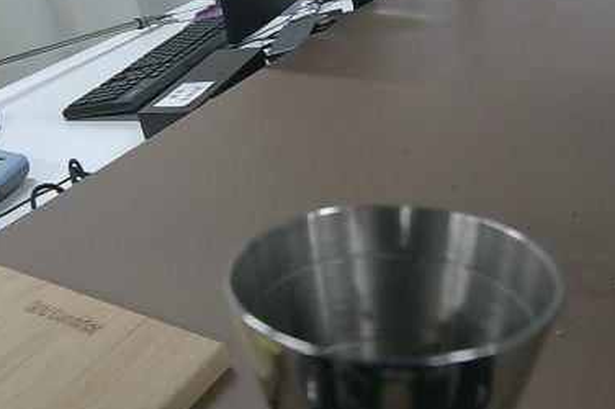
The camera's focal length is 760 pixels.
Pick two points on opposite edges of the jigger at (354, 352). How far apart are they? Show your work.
Real size ≈ 3.8 cm
Endpoints: (247, 352), (537, 352)
Apparent size = 537 − 247 = 290 px
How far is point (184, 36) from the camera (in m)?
1.421
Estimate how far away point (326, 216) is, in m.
0.121
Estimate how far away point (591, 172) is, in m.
0.572
